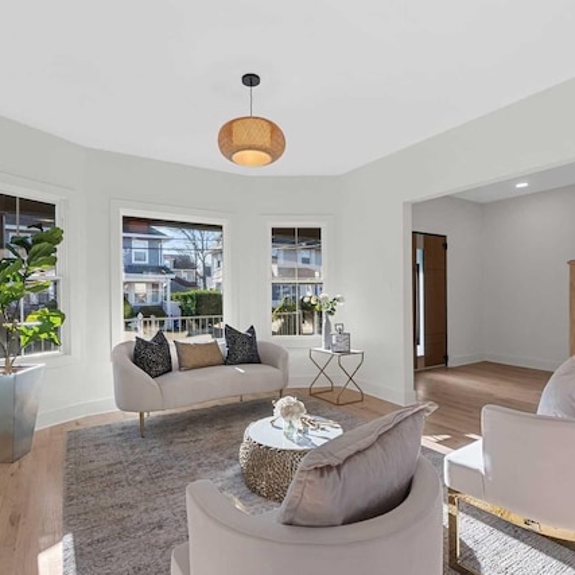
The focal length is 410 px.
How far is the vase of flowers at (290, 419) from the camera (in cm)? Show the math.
Edges: (291, 395), (291, 436)
Actual size ≈ 27.2 cm
Size in pixels = 436 - 395 = 41 px
Depth = focal length × actual size / size in pixels = 410 × 27.2 / 41 = 272.0 cm
